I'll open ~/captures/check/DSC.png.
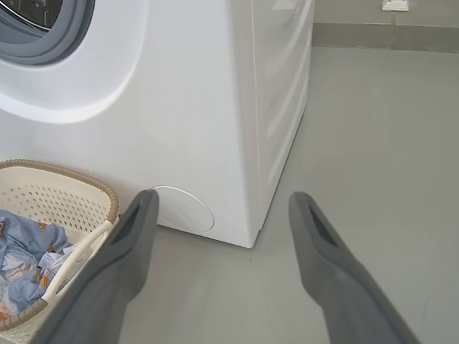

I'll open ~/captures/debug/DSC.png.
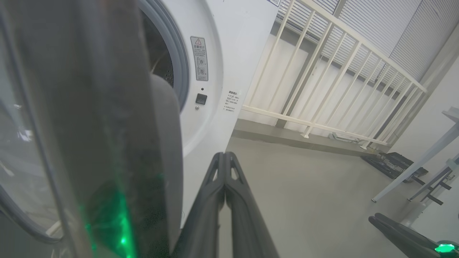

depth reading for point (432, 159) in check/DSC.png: 59 centimetres
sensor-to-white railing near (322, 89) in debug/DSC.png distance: 145 centimetres
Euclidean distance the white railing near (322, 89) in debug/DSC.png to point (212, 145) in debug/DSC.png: 134 centimetres
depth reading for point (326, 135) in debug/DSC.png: 174 centimetres
